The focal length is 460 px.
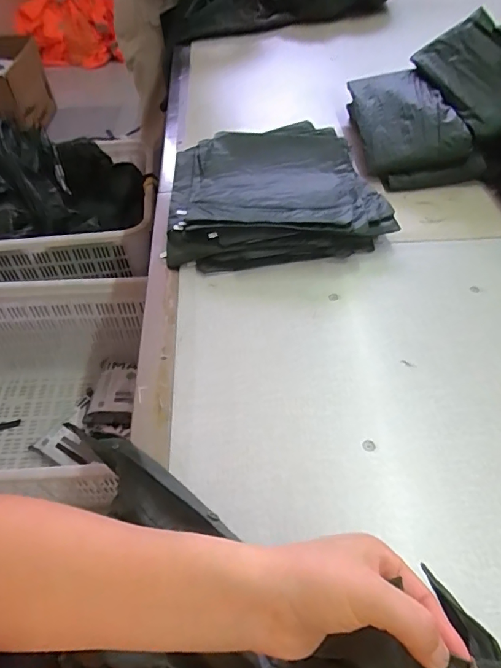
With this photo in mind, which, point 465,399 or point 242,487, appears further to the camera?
point 465,399

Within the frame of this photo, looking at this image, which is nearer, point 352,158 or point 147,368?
point 147,368

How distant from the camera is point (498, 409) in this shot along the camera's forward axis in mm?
570

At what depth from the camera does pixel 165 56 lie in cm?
156.8

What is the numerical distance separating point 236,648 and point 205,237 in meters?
0.58

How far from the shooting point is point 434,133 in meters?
0.86

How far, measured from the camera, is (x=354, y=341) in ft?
2.09

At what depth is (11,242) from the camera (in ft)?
4.52

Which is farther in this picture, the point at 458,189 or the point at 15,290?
the point at 15,290

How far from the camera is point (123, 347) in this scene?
1449 millimetres

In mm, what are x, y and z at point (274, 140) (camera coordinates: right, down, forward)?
(51, -404, 951)

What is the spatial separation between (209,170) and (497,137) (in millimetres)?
543

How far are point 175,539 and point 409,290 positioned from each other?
56.2 centimetres

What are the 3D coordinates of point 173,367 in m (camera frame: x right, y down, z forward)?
(-0.103, 0.045, 0.612)

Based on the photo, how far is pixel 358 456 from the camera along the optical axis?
534mm

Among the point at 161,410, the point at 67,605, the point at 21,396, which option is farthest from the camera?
the point at 21,396

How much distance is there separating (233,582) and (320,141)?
881mm

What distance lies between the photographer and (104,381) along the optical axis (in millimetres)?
1407

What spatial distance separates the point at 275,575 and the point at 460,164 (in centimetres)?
84.4

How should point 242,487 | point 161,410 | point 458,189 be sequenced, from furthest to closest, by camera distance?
point 458,189 → point 161,410 → point 242,487

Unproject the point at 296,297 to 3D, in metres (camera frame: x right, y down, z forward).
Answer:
(0.070, -0.055, 0.689)

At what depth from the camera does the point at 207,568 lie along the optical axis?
241 mm

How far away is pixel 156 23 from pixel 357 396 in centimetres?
145.1
